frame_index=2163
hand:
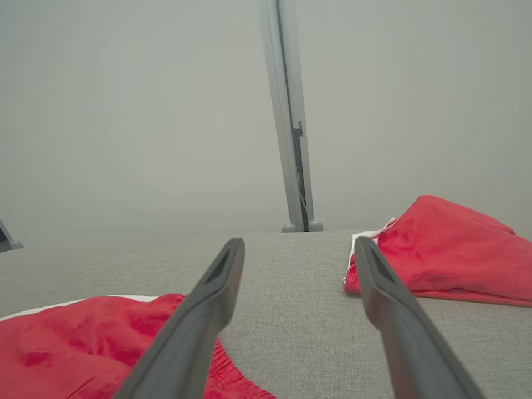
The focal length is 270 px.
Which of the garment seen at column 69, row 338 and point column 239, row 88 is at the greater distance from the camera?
point column 239, row 88
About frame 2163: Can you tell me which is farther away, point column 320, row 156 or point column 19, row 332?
point column 320, row 156
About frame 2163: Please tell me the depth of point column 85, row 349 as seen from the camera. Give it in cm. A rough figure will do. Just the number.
27
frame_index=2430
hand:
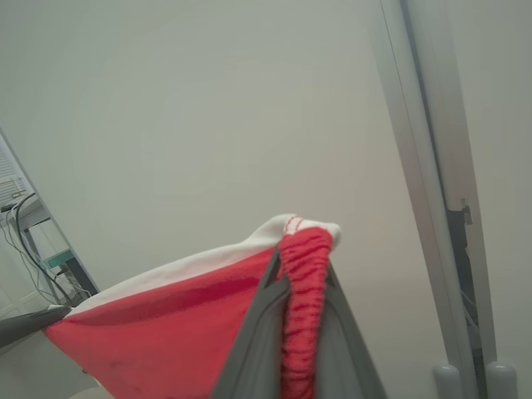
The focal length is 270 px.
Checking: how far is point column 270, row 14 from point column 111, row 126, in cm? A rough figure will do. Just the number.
39
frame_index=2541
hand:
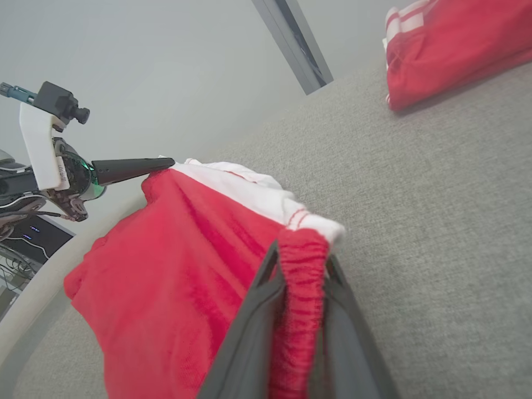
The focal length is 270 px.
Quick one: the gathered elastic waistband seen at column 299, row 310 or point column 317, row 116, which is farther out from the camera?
point column 317, row 116
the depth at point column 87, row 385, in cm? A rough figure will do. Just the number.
20
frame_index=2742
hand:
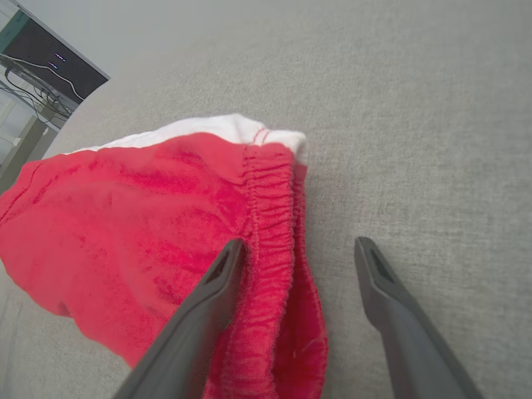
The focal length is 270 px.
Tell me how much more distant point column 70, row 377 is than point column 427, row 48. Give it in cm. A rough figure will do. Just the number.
4
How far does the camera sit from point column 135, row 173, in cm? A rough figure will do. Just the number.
17
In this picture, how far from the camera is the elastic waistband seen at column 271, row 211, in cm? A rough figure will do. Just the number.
10
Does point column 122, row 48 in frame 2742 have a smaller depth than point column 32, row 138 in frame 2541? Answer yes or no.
No
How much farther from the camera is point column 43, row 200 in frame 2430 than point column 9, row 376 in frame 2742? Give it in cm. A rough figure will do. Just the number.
56
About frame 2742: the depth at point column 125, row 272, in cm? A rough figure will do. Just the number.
14
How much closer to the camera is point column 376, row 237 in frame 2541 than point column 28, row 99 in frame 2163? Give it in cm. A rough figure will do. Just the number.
60
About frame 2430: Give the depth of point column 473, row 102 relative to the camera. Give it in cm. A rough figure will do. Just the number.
27
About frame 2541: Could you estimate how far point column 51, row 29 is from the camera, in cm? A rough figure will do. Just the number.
56
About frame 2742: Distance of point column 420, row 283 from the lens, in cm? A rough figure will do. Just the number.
9
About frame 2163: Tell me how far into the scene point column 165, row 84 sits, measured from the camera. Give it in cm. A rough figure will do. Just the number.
66
